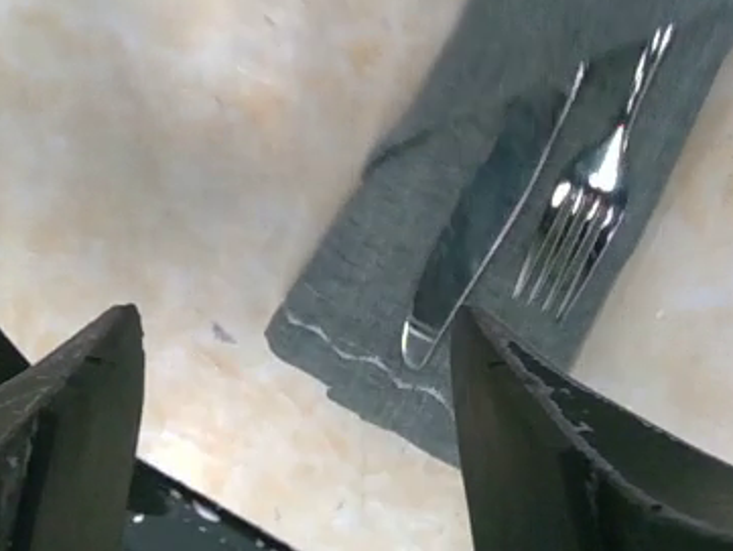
From where this photo was taken, how far away is point (x=583, y=7)?
A) 133 mm
B) 492 mm
C) 256 mm
D) 69 mm
Answer: C)
Work out which of point (x=39, y=110) and point (x=394, y=192) is closer to the camera.
A) point (x=394, y=192)
B) point (x=39, y=110)
Answer: A)
Order point (x=37, y=41) and point (x=549, y=318) by distance to the camera: which is closest?
A) point (x=37, y=41)
B) point (x=549, y=318)
Answer: B)
Where along the depth axis is point (x=604, y=330), counting from the camera?
A) 571 mm
B) 311 mm
Answer: B)
What depth would a depth sensor at the camera report for point (x=502, y=167)?
A) 433 mm
B) 278 mm
Answer: B)
